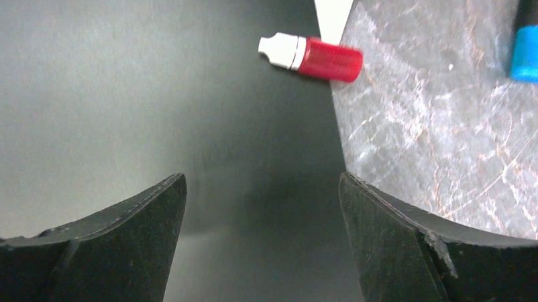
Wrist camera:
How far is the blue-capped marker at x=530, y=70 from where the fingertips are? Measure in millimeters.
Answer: 189
